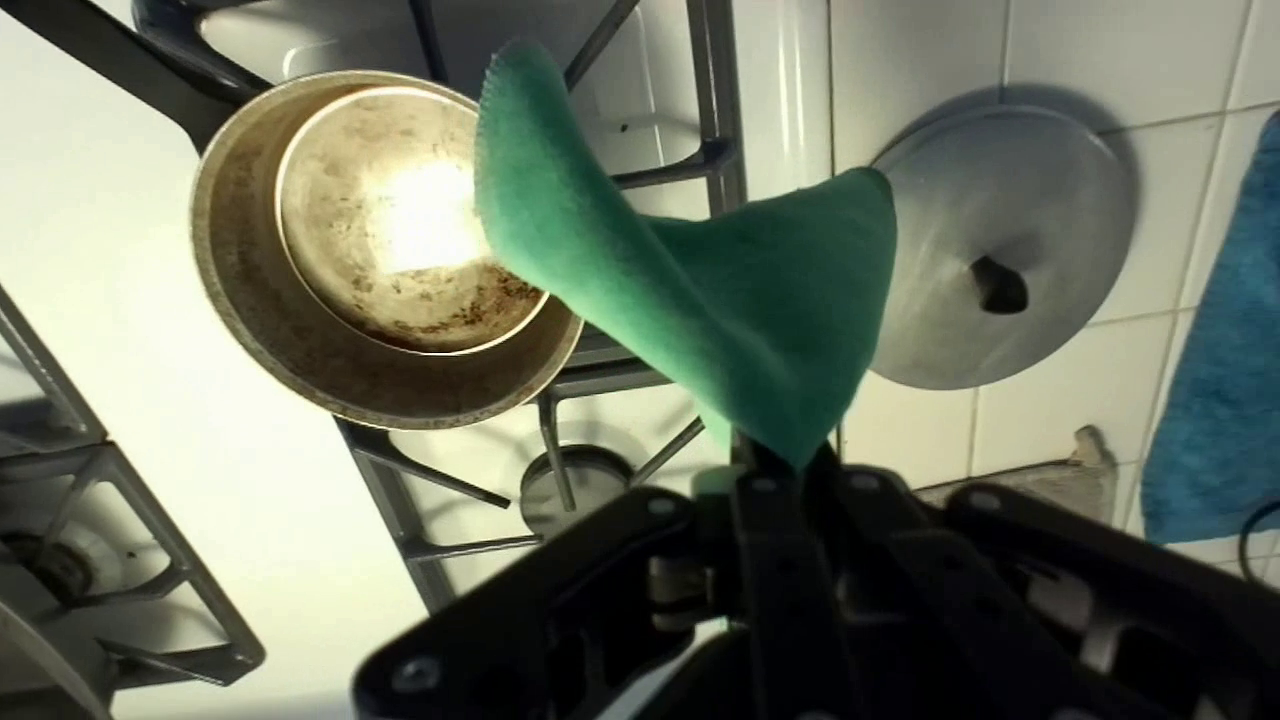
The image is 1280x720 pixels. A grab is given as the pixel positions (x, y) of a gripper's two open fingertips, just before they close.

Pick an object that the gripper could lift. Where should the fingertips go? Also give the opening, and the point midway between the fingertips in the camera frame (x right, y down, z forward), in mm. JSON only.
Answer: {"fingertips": [[949, 304], [1020, 243]], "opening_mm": 44, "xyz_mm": [172, -46, 372]}

